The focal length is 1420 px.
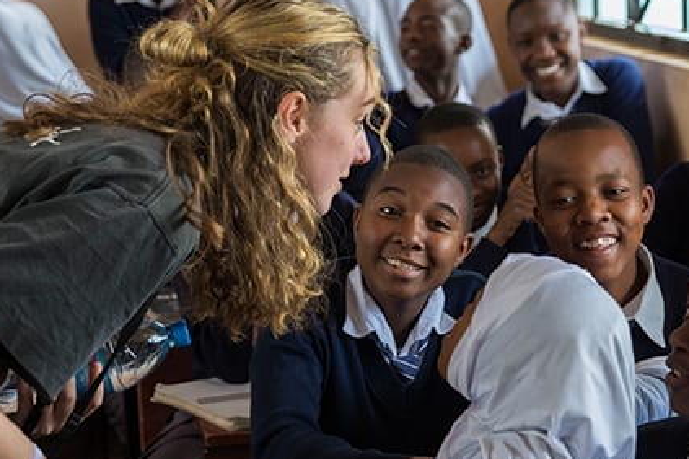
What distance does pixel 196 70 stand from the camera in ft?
5.24

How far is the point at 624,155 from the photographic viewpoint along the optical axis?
2.64m

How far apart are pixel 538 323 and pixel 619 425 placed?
154 millimetres

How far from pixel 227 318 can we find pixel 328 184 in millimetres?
196

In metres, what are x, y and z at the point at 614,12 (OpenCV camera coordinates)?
(0.96, -0.77, 5.05)

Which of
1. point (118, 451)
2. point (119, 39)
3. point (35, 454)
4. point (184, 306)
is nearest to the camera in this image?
point (35, 454)

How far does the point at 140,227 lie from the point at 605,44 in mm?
3837

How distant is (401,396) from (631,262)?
1.77 ft

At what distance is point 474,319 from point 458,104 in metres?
1.77

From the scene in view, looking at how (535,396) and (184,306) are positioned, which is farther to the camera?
(184,306)

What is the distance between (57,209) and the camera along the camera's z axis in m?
1.35

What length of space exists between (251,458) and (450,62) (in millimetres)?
2542

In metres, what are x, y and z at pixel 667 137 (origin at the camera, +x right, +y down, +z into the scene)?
(1.00, -0.29, 4.41)

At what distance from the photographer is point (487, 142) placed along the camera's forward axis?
131 inches

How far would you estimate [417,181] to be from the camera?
95.8 inches

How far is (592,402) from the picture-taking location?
1.62m

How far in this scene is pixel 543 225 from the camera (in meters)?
2.65

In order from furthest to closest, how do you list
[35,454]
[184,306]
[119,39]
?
[119,39]
[184,306]
[35,454]

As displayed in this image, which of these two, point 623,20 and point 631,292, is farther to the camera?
point 623,20

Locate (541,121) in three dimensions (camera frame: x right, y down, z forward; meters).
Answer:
(0.58, -0.32, 4.20)

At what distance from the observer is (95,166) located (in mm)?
1402

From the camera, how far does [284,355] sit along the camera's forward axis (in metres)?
2.20

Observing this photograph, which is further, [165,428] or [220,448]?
[165,428]
